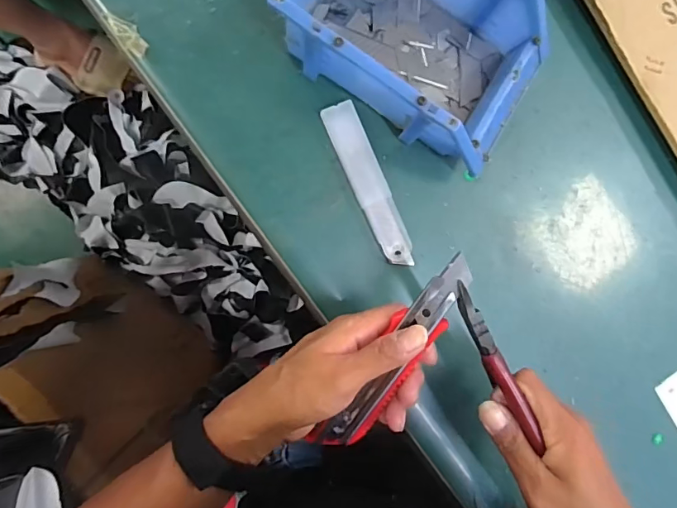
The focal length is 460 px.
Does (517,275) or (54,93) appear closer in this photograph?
(517,275)

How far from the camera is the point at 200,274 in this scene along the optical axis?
0.924 m

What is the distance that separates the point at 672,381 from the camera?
1.273 ft

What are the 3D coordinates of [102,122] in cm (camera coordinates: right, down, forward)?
(-42.8, -24.1, 88.5)

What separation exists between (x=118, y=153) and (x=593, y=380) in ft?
2.786

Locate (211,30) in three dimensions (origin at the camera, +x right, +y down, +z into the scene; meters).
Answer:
(-0.093, -0.165, 0.352)

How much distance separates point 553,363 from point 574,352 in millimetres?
21

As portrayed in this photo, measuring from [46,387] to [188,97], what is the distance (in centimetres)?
42.2

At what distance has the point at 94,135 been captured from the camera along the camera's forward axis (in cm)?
88.0

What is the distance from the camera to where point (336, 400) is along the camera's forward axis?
274 millimetres

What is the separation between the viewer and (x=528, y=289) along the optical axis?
1.233 feet

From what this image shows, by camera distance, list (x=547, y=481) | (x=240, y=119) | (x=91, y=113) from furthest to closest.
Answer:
(x=91, y=113) → (x=240, y=119) → (x=547, y=481)

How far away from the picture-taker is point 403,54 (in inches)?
14.03

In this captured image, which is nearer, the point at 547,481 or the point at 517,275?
the point at 547,481

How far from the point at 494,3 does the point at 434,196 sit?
5.70 inches

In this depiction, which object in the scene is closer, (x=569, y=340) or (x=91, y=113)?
(x=569, y=340)

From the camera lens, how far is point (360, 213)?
36.1cm

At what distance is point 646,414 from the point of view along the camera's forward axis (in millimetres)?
386

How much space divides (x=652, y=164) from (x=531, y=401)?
24.4 cm

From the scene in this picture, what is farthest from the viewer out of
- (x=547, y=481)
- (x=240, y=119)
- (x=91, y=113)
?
(x=91, y=113)

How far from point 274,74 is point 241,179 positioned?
8.4cm

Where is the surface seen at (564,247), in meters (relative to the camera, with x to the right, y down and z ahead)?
(0.190, -0.005, 0.376)

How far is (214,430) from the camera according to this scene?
0.291m
